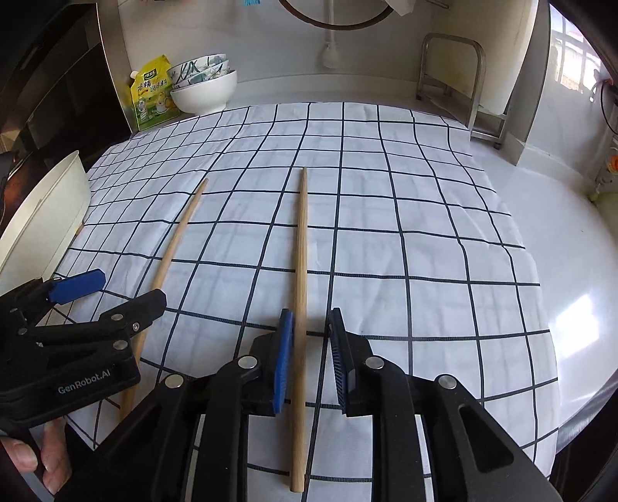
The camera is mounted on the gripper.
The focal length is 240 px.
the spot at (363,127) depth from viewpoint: 26.4 cm
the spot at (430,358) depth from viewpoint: 11.1 cm
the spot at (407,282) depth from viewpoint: 13.9 cm
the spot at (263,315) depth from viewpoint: 13.2 cm
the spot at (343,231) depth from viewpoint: 16.5 cm
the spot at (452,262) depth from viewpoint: 14.4 cm
